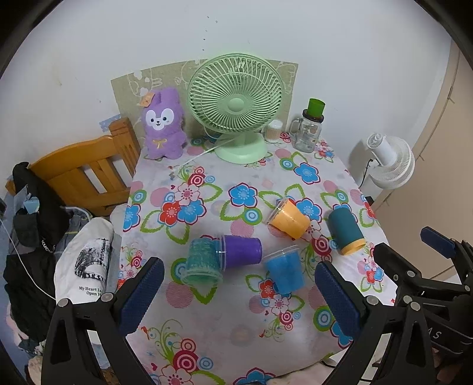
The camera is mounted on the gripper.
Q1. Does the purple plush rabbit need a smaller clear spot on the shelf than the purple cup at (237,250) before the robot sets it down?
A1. no

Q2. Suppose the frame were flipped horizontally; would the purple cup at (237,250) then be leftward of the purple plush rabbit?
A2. yes

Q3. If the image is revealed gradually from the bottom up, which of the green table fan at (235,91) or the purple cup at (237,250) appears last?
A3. the green table fan

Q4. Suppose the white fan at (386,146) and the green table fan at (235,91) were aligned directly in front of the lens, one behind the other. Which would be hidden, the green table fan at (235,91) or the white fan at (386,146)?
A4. the white fan

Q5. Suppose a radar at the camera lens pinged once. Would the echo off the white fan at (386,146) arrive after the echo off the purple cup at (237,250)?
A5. yes

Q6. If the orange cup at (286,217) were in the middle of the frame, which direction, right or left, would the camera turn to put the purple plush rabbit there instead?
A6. left

